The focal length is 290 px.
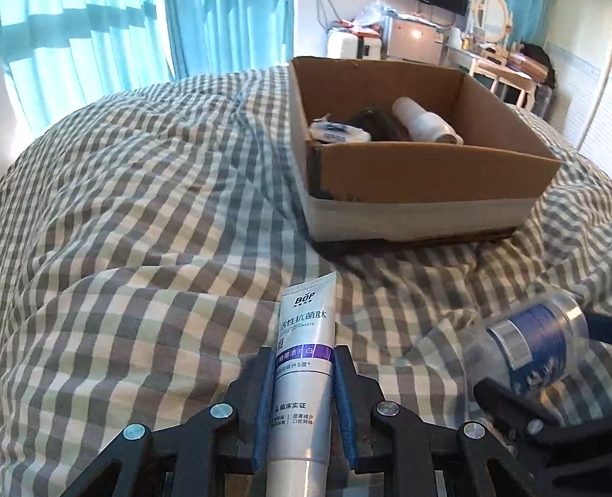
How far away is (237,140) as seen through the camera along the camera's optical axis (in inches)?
12.43

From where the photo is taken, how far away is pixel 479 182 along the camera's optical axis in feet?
0.572

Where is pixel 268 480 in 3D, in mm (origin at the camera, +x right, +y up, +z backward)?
(-12, -73, -69)

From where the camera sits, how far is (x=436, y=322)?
17.9 centimetres

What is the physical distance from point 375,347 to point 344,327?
0.85 inches

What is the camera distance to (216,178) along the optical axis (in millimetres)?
252

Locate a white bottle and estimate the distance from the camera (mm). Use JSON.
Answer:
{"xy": [426, 122], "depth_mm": 253}

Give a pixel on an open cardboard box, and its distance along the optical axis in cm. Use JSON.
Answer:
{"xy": [426, 190], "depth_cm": 17.7}

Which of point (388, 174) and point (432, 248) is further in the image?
point (432, 248)

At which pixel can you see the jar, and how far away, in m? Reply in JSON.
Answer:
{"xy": [529, 341], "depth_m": 0.113}

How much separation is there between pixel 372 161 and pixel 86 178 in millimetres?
235

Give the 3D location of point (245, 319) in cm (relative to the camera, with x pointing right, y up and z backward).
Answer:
(-2.8, -3.3, -13.0)

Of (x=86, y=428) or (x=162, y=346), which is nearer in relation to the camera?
(x=86, y=428)

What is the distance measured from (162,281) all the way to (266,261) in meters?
0.075

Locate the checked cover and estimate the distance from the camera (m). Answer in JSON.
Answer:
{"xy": [124, 224], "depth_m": 0.153}

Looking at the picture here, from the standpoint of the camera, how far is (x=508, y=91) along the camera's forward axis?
1767 mm

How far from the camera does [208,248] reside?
0.180 m

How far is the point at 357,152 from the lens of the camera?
15.2 centimetres

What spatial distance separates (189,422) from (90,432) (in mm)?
46

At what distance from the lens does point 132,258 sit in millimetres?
138

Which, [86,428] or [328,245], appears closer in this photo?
[86,428]
